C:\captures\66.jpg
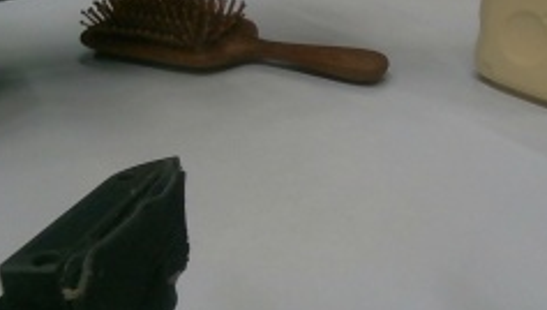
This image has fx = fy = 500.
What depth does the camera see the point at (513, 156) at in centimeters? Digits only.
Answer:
26.2
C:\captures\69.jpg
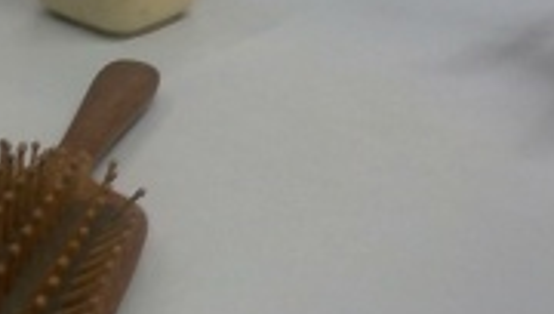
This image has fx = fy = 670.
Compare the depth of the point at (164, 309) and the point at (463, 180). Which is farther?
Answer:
point at (463, 180)
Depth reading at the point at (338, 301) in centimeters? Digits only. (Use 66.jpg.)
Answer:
19.8
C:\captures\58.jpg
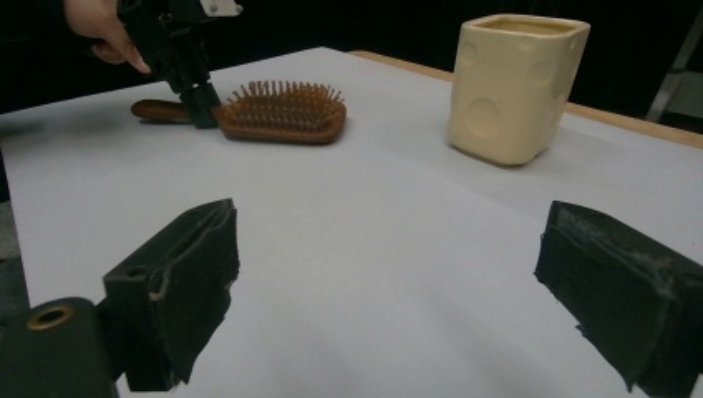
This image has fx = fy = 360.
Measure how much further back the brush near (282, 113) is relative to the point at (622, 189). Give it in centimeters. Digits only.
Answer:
7.1
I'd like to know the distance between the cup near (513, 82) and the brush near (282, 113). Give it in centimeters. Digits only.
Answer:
20.9
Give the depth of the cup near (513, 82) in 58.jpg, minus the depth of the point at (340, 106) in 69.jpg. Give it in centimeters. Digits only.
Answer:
-8.1
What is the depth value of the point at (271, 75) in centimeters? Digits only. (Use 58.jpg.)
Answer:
55.2
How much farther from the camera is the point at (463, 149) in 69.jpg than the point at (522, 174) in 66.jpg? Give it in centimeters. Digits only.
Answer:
8.4
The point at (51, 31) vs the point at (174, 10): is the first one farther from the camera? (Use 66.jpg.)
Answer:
yes
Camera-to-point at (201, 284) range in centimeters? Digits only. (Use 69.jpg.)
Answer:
22.6
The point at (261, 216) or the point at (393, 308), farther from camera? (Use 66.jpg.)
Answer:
point at (261, 216)
